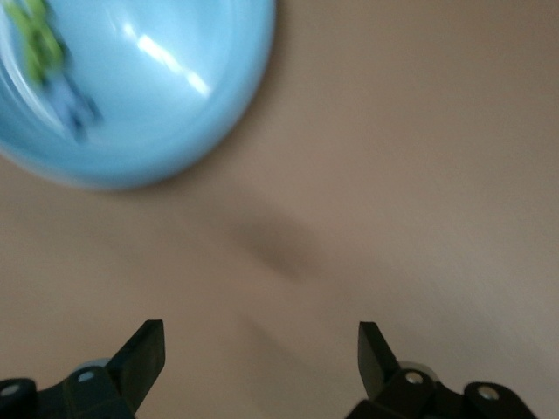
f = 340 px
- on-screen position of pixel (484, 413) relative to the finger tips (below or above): below
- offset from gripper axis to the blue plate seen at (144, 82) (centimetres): left by 7.4; up by 13.8
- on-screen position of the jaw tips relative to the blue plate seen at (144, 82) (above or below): below
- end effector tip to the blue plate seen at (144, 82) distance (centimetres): 16.5
